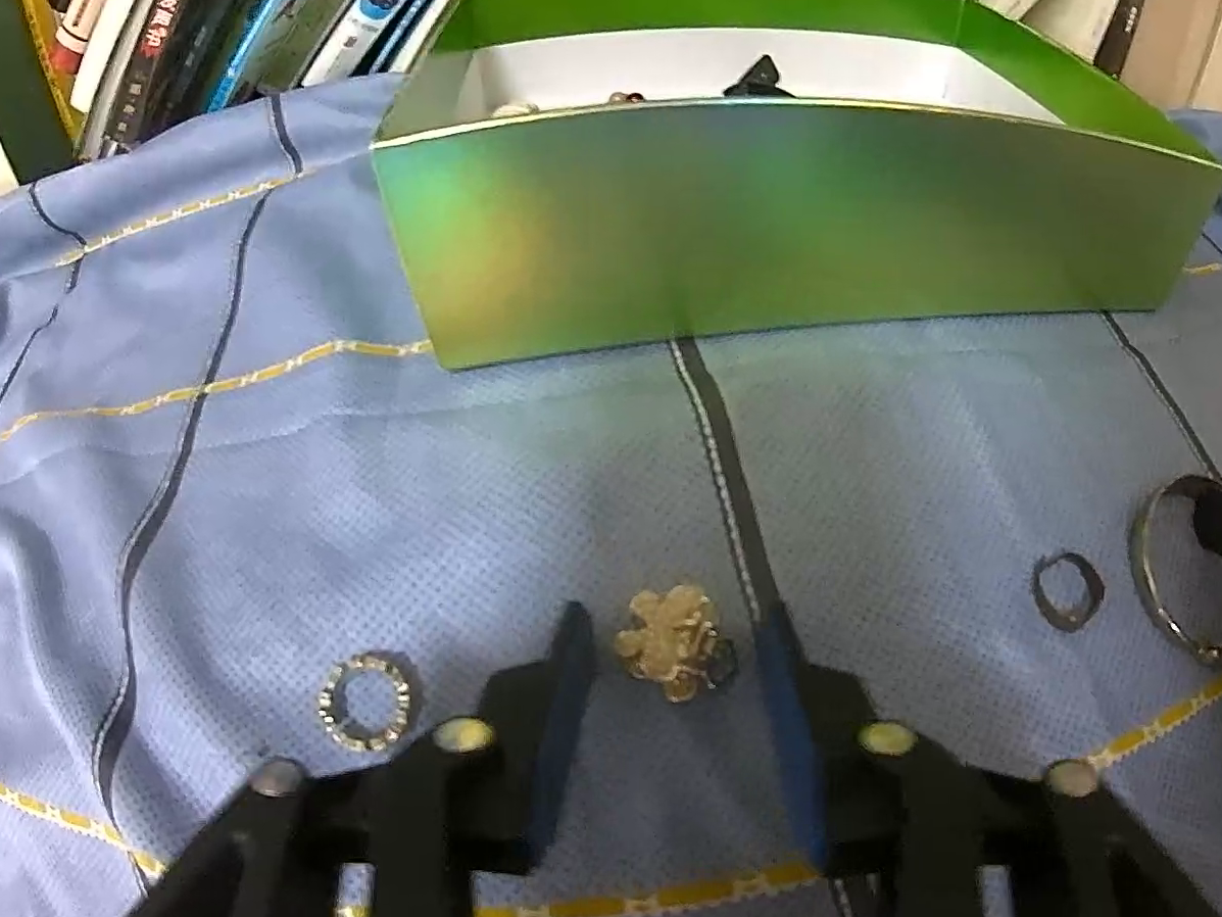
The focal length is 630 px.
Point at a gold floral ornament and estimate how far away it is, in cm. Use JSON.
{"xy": [680, 652], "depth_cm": 12.0}
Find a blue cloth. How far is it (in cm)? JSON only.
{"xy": [175, 463], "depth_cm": 15.5}
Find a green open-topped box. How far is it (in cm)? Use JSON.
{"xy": [946, 163], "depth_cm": 13.9}
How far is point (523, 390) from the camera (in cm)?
16.9
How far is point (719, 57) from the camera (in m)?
0.28
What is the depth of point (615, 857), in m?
0.10
